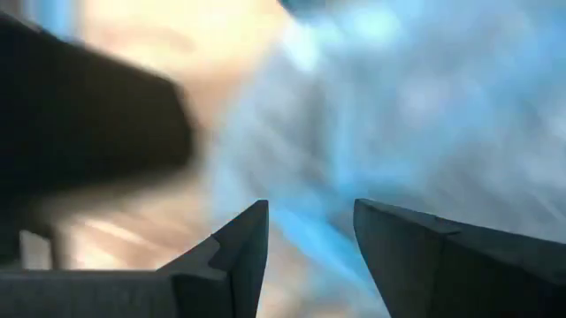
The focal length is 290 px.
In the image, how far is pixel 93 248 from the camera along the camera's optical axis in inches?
22.30

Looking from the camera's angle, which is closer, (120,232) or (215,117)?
(215,117)

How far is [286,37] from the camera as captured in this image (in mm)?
299

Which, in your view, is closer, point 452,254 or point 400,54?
point 452,254

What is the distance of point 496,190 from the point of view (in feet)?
0.72

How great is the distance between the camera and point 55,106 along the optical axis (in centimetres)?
22.0

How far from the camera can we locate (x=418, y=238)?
72 mm

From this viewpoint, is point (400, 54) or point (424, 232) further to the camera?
point (400, 54)

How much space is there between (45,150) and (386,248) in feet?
0.81

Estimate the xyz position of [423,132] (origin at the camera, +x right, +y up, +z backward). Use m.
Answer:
(0.119, 0.025, -0.242)

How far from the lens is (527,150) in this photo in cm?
20.8

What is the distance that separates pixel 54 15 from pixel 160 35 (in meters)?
0.29

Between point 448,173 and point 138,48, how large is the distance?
0.45 meters

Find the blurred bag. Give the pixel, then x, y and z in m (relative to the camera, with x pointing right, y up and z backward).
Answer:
[416, 106], at (0.113, 0.047, -0.243)

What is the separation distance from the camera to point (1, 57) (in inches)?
7.78

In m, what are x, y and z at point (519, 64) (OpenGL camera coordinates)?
(0.171, 0.071, -0.205)

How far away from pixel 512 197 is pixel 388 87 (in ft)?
0.42

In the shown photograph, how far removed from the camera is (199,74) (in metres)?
0.37
